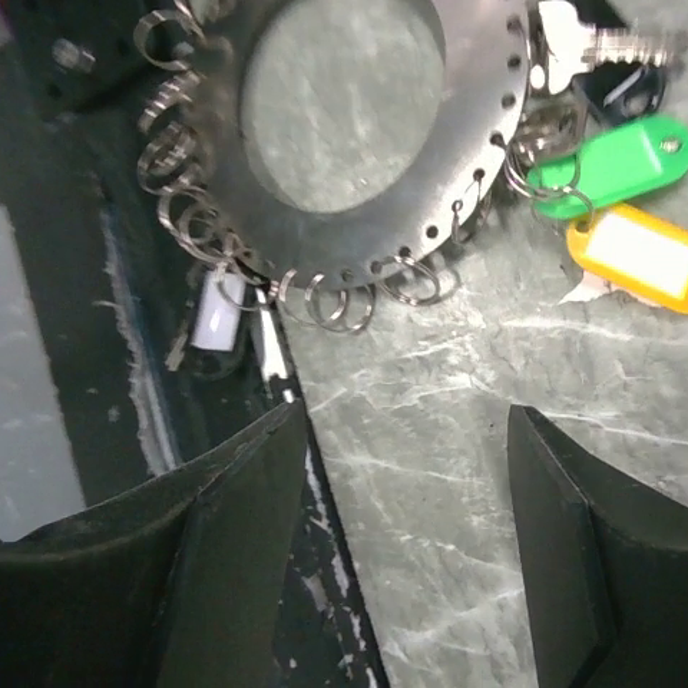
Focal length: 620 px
1. Lateral offset direction of the yellow tag near column 632, row 250 relative to the TCP: left or right? Reply in plain English.
With respect to the fingers, the yellow tag near column 632, row 250 is located on the right.
2. Lateral offset direction of the green tag near column 637, row 156 relative to the TCP: left or right? Reply in plain English.
With respect to the fingers, the green tag near column 637, row 156 is located on the right.
3. How far must I push the gripper forward so the fingertips line up with the yellow tag near column 632, row 250? Reply in plain English.
The gripper's remaining advance to be level with the yellow tag near column 632, row 250 is 5.4 cm.
